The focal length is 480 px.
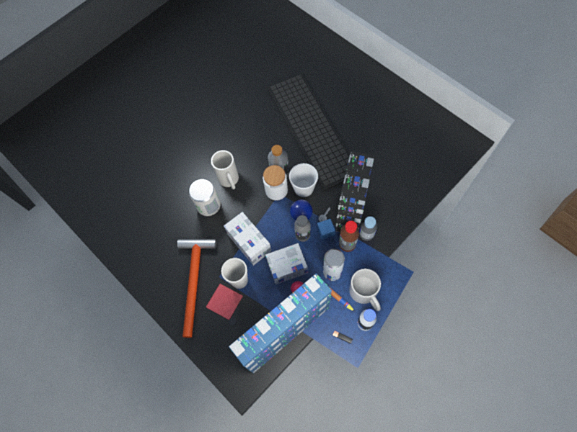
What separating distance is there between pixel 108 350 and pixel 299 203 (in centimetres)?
125.0

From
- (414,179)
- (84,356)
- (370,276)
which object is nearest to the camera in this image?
(370,276)

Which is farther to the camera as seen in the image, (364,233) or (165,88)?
(165,88)

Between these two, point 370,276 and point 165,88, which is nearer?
point 370,276

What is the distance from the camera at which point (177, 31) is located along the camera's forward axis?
5.752ft

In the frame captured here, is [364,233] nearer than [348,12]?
Yes

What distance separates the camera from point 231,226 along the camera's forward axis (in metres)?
1.366

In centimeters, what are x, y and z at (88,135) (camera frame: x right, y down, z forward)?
(-66.7, -27.0, 159.5)

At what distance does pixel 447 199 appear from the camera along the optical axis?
1.969m

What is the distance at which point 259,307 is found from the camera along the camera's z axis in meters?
1.346

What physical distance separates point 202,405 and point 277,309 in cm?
108.3

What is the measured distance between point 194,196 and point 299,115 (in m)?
0.456

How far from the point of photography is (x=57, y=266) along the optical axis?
2260mm

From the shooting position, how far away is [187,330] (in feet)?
4.276

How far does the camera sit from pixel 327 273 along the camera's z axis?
4.329ft

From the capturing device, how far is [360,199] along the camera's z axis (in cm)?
121.8

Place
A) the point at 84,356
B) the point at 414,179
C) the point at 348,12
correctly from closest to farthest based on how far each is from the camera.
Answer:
1. the point at 414,179
2. the point at 348,12
3. the point at 84,356

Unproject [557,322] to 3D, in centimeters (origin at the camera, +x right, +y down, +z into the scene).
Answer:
(115.8, 46.0, 205.8)

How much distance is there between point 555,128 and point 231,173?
6.071 ft

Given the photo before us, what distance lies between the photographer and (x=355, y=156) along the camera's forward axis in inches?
49.86

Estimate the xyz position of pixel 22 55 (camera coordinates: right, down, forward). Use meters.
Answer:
(-0.845, -0.513, 1.523)

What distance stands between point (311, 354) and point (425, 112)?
1.108 m

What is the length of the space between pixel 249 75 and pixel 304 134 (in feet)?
1.041
